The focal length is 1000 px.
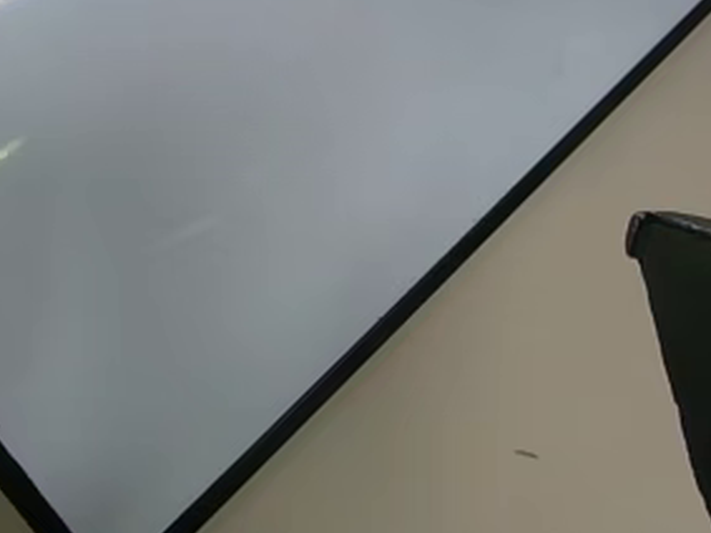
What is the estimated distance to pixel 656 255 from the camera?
10.3cm

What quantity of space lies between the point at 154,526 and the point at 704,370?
8.4 cm

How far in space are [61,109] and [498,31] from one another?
87 mm

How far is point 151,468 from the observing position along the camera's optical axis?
146mm

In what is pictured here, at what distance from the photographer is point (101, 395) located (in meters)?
0.142

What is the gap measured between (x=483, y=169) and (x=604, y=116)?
35 mm

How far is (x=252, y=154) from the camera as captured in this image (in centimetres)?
15.7

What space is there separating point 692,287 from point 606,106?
11.3 cm

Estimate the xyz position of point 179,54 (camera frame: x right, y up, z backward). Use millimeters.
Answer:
(-27, 33, -150)

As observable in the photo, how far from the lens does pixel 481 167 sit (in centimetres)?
18.4

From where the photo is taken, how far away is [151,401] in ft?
0.480

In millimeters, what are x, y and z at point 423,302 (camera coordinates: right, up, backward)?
(12, -6, -184)

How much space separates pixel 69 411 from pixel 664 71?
149 mm

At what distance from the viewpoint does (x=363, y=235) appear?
0.553ft

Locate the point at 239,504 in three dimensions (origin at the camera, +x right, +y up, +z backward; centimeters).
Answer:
(-1.9, -3.8, -16.1)

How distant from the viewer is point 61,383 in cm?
13.8

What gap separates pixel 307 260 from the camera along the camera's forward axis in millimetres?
162
